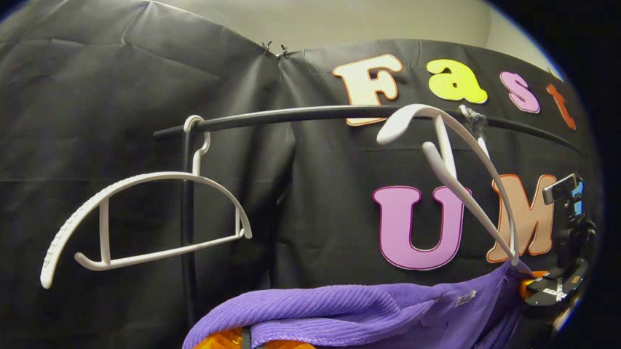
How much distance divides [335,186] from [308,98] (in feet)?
1.456

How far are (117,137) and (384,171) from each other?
0.723 m

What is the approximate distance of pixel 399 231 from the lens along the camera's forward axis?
658 millimetres

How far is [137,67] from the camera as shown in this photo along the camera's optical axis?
15.18 inches

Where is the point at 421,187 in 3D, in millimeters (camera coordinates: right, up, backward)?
(345, -31, -665)

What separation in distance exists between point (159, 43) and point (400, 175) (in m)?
0.825

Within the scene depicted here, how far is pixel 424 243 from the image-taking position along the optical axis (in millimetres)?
618

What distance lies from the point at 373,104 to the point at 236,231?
0.679 meters

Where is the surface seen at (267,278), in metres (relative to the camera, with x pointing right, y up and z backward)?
(-0.134, -0.400, -0.710)

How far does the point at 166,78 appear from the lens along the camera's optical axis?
46.5 cm

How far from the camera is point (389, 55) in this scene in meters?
0.805

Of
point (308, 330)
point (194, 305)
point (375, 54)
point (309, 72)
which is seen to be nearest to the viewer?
point (308, 330)

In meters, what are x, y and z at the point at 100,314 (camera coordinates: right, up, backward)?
(-0.404, -0.309, -0.233)

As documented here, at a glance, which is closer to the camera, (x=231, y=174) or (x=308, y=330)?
(x=308, y=330)

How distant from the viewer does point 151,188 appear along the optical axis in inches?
15.70

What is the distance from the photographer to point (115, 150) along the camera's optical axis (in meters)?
0.330

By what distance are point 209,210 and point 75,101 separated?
0.427 meters

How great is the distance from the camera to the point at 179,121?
0.487 meters

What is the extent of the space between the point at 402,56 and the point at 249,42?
643 mm

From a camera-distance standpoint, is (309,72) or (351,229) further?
(309,72)

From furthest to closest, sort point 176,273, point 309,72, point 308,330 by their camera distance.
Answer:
point 309,72 > point 176,273 > point 308,330

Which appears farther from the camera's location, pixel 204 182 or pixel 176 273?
pixel 176 273

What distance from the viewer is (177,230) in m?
0.435
